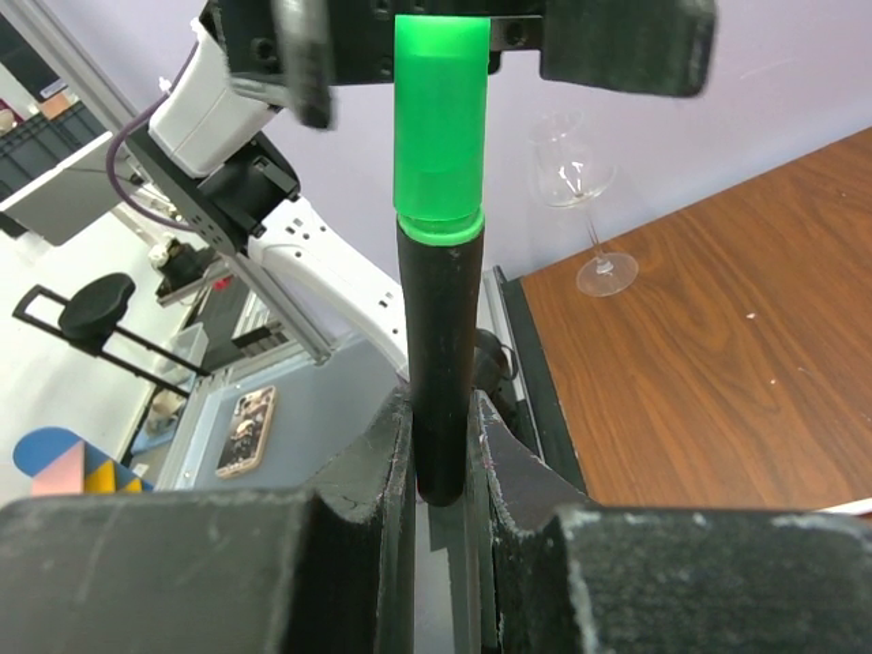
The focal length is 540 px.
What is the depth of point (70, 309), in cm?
191.1
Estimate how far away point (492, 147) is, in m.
0.689
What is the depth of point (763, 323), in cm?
54.0
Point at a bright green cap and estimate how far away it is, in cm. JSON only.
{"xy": [440, 51], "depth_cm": 7.6}
